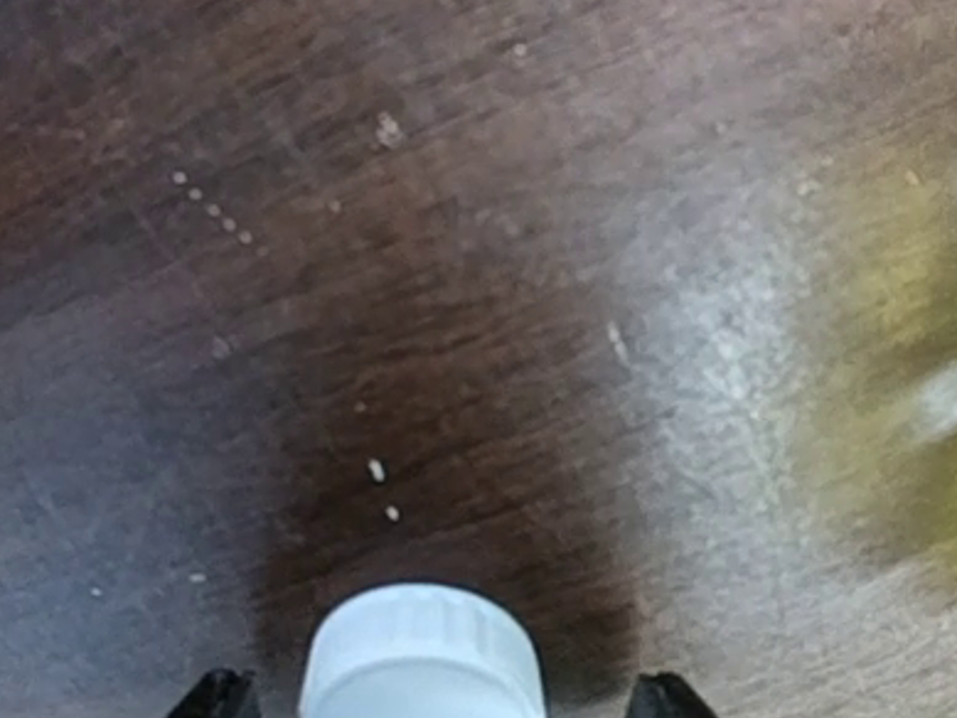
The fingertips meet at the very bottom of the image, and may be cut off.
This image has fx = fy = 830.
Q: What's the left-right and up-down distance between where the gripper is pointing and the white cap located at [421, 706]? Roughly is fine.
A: Depth aside, aligning with the white cap located at [421, 706] needs a move of 3 mm to the left and 7 mm up.
